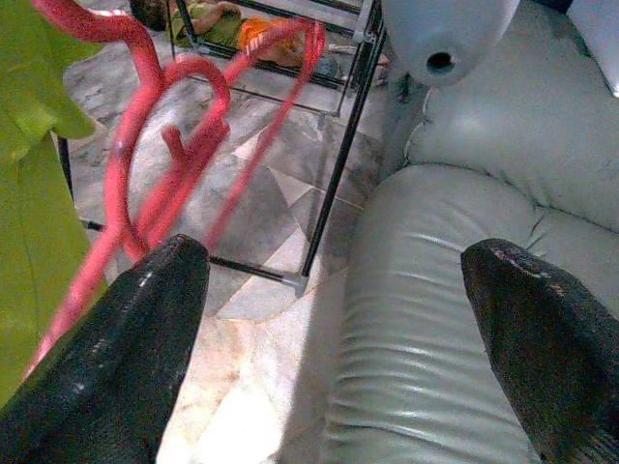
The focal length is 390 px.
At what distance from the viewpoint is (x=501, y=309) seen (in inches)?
3.29

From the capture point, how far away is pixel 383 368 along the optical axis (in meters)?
0.455

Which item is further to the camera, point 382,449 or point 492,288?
point 382,449

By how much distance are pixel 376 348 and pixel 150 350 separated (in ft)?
1.424

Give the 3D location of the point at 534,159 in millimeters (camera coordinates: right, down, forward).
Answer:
(321, -96, 558)

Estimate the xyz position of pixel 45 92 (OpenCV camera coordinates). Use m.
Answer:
(-0.163, -0.083, 0.241)

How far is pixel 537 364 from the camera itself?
0.235 ft

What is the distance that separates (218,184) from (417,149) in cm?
57.8

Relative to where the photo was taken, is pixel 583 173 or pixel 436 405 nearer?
pixel 436 405

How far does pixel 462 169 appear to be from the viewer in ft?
1.890

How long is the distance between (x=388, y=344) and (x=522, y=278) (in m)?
0.414

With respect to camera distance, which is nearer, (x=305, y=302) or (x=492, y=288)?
(x=492, y=288)

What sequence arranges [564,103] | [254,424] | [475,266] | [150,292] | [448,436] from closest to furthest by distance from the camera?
[150,292], [475,266], [448,436], [564,103], [254,424]

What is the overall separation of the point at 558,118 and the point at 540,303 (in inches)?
23.54

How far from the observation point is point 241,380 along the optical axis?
2.509ft

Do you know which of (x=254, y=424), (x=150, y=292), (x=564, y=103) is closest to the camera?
(x=150, y=292)

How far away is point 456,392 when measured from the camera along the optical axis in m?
0.430

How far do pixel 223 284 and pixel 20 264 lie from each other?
0.614 meters

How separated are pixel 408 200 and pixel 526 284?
1.630ft

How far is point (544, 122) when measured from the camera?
0.549 meters

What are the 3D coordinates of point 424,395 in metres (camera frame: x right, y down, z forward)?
(0.125, 0.185, 0.428)

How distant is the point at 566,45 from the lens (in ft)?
2.039

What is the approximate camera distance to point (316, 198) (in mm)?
1045
